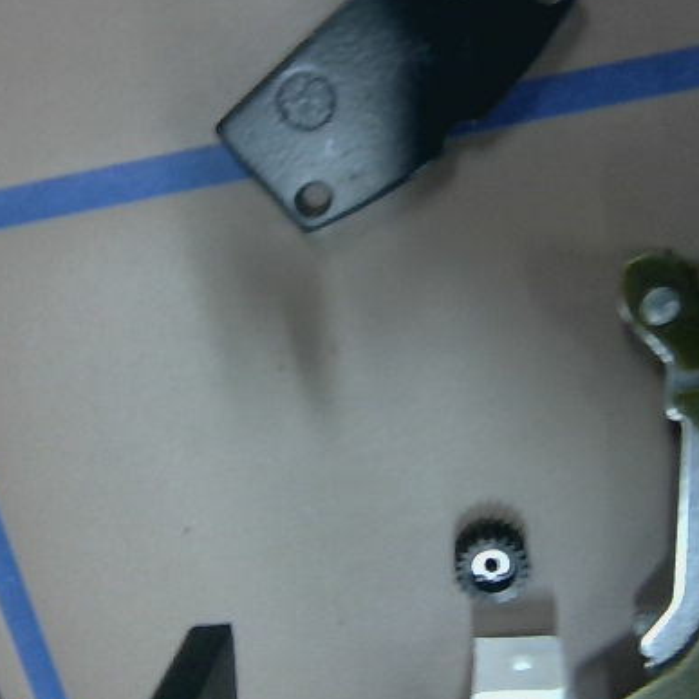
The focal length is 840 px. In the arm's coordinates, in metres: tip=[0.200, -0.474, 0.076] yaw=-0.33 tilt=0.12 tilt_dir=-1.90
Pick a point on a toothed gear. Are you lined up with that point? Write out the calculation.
Toothed gear: at (490, 548)
Going straight down, the gripper lands at: (462, 481)
Error right in the picture ≈ 0.007 m
Error up in the picture ≈ -0.019 m
Picture right, in the arm's axes = (cos(yaw), sin(yaw)) = (cos(-0.33), sin(-0.33)) = (0.946, -0.324)
Picture up, in the arm's axes = (-sin(yaw), cos(yaw)) = (0.324, 0.946)
Move = error right · picture right + error up · picture up = 0.007 · (0.946, -0.324) + (-0.019) · (0.324, 0.946) = (0.000, -0.020) m
New position = tip + move = (0.200, -0.474) + (0.000, -0.020) = (0.200, -0.494) m
Length of the move = √(0.000² + (-0.020)²) = 0.02000 m
Lined up (within 0.02 m)? 0.02000 ≥ 0.02, so no
